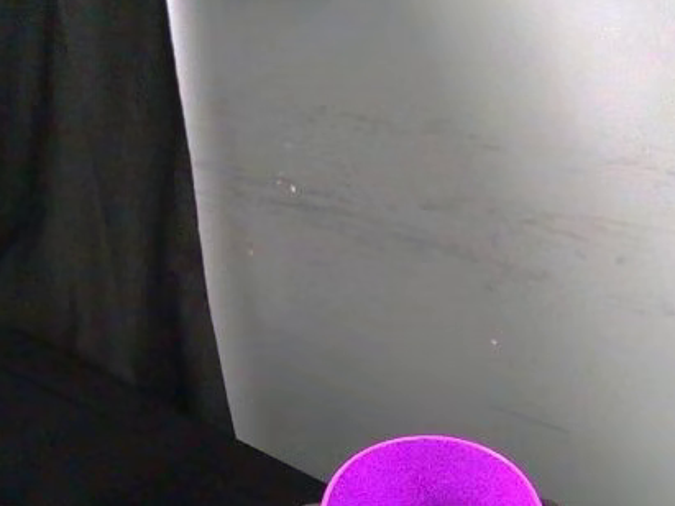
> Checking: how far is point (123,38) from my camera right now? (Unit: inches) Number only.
35.1
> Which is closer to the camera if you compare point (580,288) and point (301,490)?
point (301,490)
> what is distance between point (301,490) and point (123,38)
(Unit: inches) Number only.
25.1
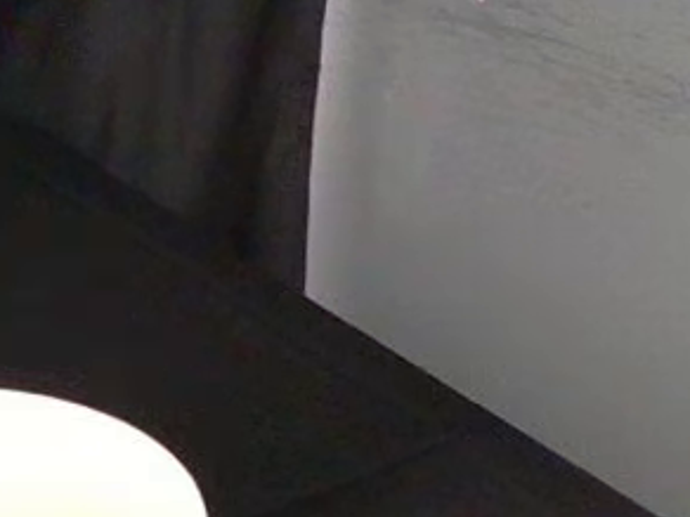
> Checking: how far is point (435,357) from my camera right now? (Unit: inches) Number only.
36.7
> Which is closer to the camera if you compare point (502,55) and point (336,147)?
point (502,55)
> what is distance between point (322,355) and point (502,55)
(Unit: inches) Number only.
16.2
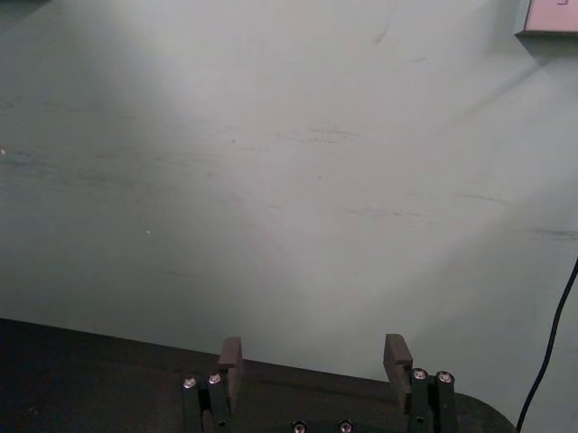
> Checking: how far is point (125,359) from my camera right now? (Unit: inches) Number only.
17.3
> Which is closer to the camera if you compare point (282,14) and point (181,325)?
point (282,14)
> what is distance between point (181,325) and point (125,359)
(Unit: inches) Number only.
15.4
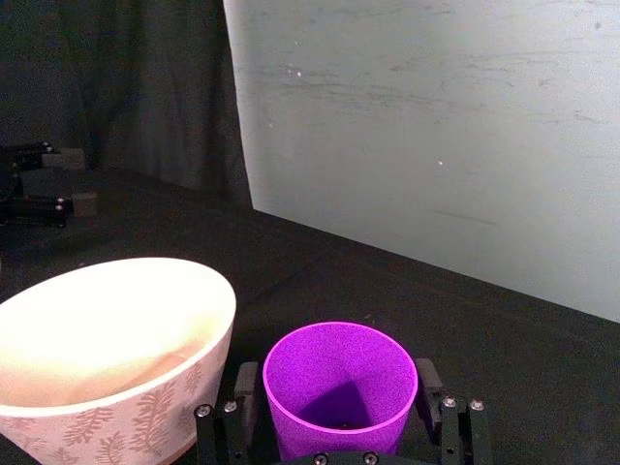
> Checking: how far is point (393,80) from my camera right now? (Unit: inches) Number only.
26.7
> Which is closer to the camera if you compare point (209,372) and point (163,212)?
point (209,372)
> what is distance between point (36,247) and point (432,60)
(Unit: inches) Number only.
25.3
